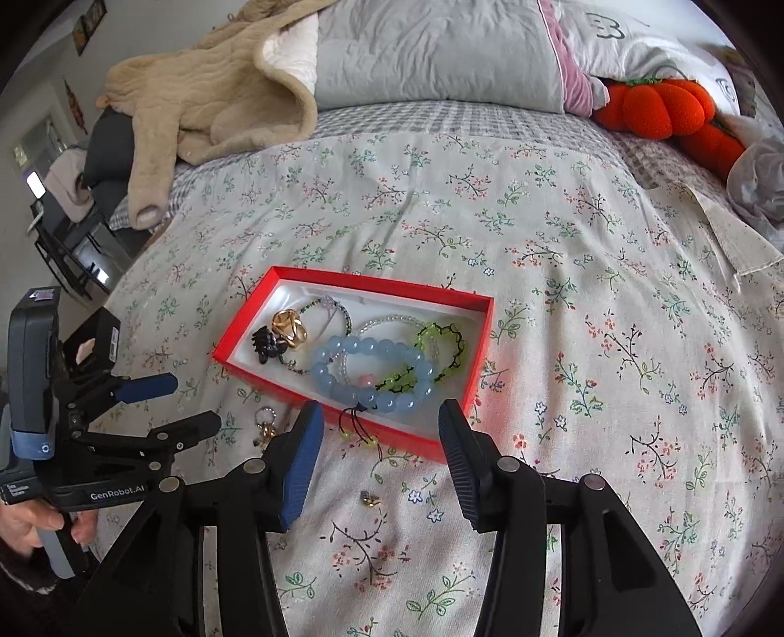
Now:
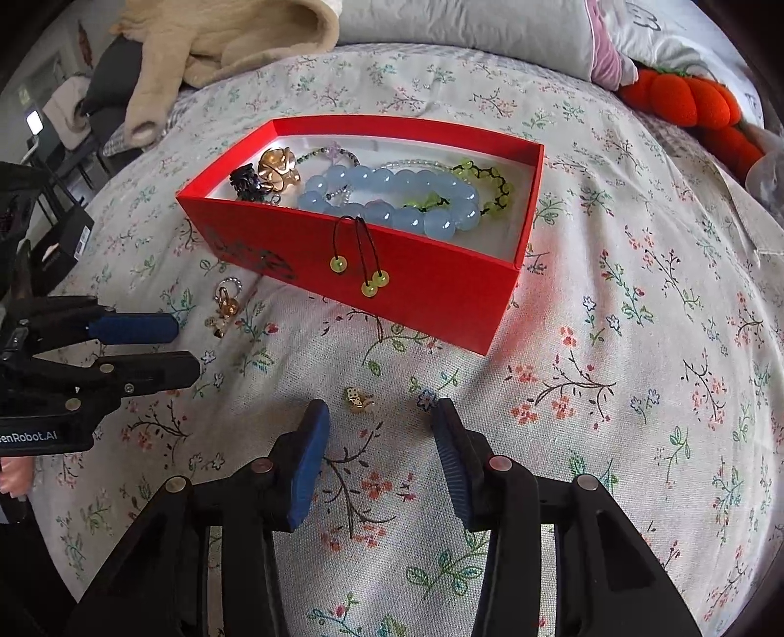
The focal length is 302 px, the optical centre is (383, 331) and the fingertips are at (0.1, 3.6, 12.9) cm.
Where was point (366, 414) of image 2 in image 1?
[376, 509]
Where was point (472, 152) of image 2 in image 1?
[436, 306]
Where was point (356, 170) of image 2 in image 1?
[348, 340]
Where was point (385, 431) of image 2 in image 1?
[389, 519]
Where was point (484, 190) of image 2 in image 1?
[446, 345]
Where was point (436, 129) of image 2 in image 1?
[407, 287]
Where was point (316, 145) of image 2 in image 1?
[314, 294]
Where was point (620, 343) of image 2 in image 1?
[565, 437]
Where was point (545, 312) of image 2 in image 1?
[500, 427]
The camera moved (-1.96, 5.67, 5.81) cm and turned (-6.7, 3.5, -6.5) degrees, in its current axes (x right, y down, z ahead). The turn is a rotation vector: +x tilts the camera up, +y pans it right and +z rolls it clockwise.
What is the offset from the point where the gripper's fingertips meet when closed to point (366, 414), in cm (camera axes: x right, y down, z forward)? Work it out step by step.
In image 1: (376, 509)
Lens distortion: too large to triangulate
Estimated depth ≈ 11.7 cm
Right of the camera = (x − centre x) × depth / focal length = (366 − 383) × 11.7 / 302 = -0.7 cm
Down from the camera = (y − centre y) × depth / focal length = (414 − 331) × 11.7 / 302 = 3.2 cm
From the fingertips = (right, down, depth) − fingertips = (-0.7, 3.2, 11.7) − (0.1, 3.6, 12.9) = (-0.8, -0.4, -1.2) cm
If I closed now, would that point be between the fingertips? yes
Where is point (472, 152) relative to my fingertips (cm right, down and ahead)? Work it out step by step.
In image 1: (436, 306)
Lens distortion: too large to triangulate
Estimated depth ≈ 13.0 cm
Right of the camera ≈ 4.5 cm
Down from the camera ≈ -9.2 cm
From the fingertips = (right, down, depth) − fingertips = (4.5, -9.2, 13.0) − (0.1, 3.6, 12.9) = (4.4, -12.8, 0.1) cm
If I closed now, would that point be between the fingertips? no
